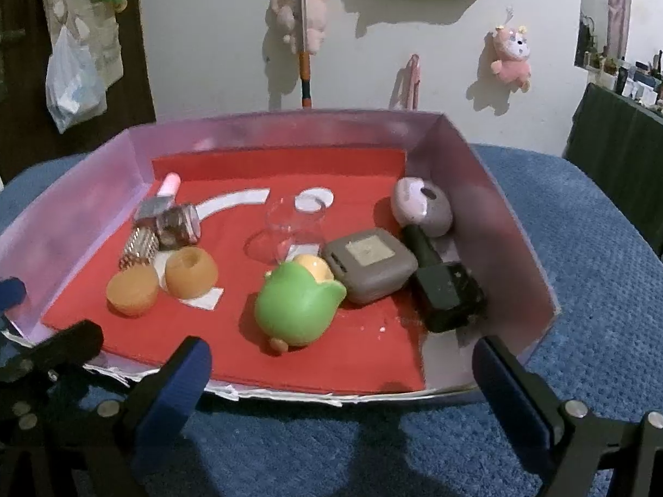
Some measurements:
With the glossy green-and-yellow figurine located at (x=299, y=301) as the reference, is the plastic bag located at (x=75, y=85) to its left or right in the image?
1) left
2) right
1)
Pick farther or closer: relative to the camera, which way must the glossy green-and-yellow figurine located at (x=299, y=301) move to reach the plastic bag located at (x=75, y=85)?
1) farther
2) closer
1)
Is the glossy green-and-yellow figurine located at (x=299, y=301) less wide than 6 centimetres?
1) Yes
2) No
1)
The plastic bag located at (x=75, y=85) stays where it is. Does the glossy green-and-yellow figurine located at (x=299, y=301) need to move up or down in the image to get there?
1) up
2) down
1)
